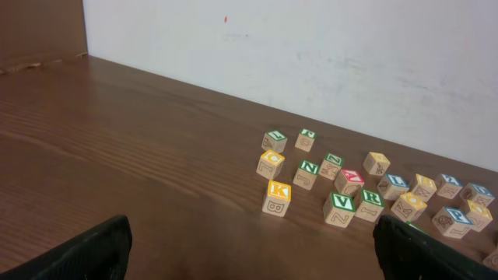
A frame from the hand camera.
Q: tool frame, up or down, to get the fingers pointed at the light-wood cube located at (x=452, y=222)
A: down
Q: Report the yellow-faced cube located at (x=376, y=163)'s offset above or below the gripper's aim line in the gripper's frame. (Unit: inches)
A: down 6.4
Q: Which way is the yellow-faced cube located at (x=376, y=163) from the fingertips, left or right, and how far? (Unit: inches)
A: right 8.8
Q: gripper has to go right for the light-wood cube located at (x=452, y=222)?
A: yep
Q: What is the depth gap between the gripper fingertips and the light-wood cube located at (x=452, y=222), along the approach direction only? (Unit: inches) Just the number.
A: 7.7
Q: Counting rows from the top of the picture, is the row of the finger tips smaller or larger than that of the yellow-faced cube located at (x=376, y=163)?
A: larger
